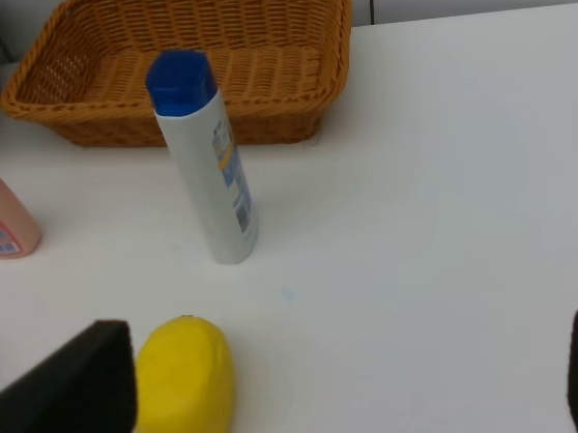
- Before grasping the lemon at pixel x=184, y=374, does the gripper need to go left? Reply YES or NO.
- YES
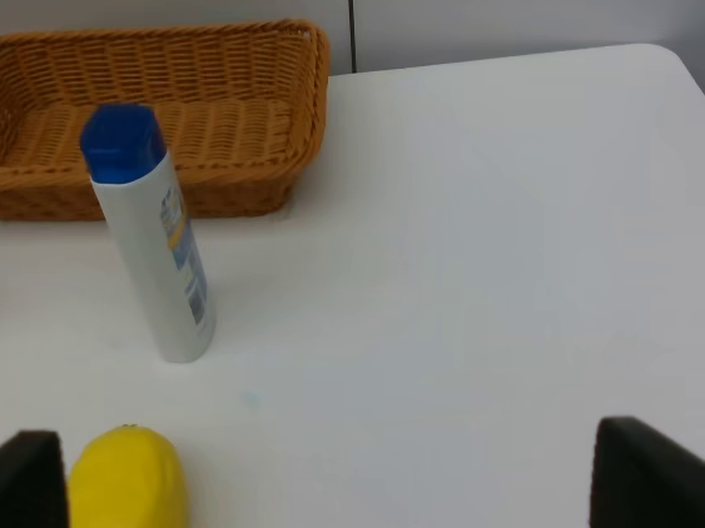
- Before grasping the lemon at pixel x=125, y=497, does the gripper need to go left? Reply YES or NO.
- YES
